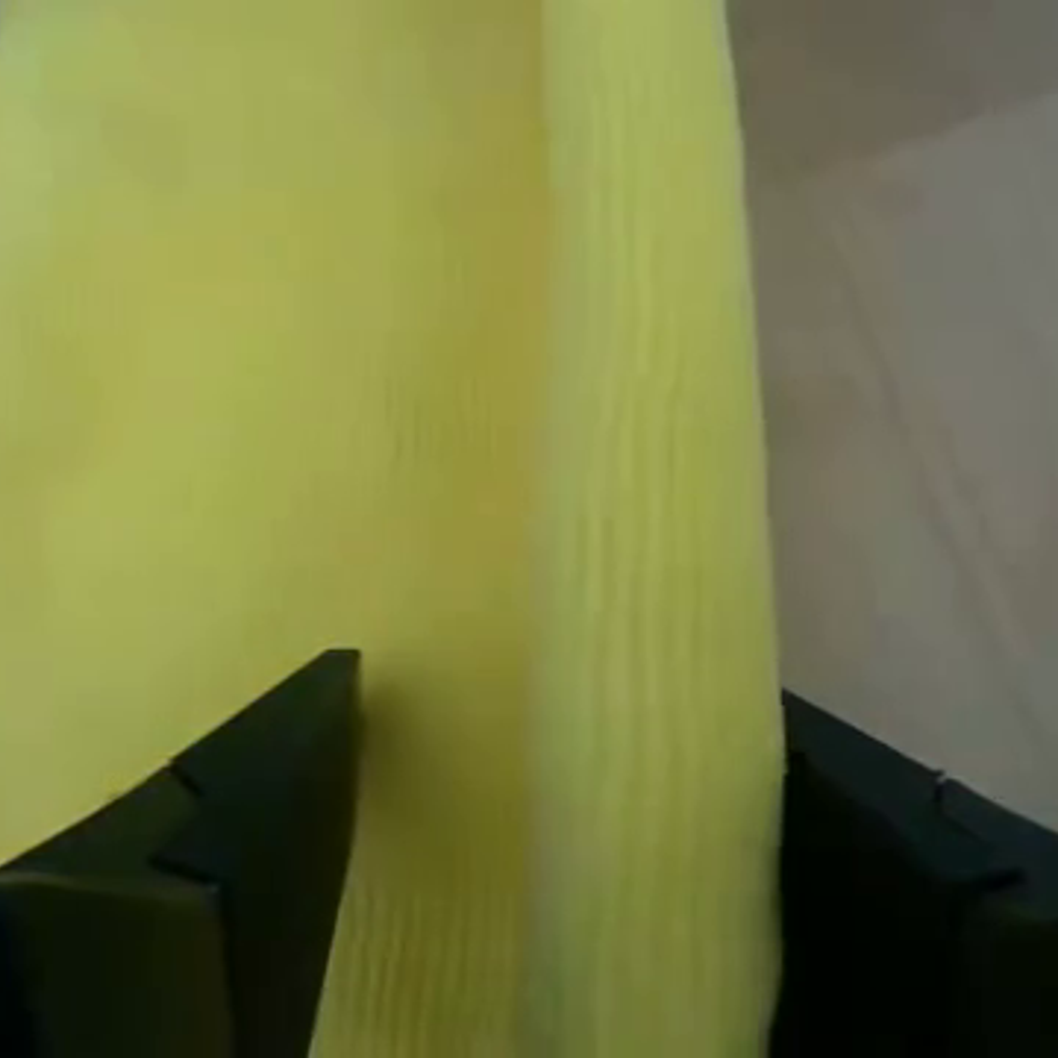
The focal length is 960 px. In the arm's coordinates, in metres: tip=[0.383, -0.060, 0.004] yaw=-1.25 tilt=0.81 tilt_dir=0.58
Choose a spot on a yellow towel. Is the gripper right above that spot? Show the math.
Yellow towel: pixel (327, 401)
Spot straight below the gripper: (535, 718)
Offset right in the image ≈ -0.028 m
Offset up in the image ≈ 0.048 m
Image right, in the arm's axes = (cos(yaw), sin(yaw)) = (cos(-1.25), sin(-1.25)) = (0.315, -0.949)
Image up, in the arm's axes = (-sin(yaw), cos(yaw)) = (0.949, 0.315)
Move = offset right × image right + offset up × image up = -0.028 × (0.315, -0.949) + 0.048 × (0.949, 0.315) = (0.037, 0.042) m
New position = tip + move = (0.383, -0.060) + (0.037, 0.042) = (0.420, -0.018) m
Distance to move = √(0.037² + 0.042²) = 0.056 m
Lined up (within 0.02 m)? 0.056 ≥ 0.02, so no
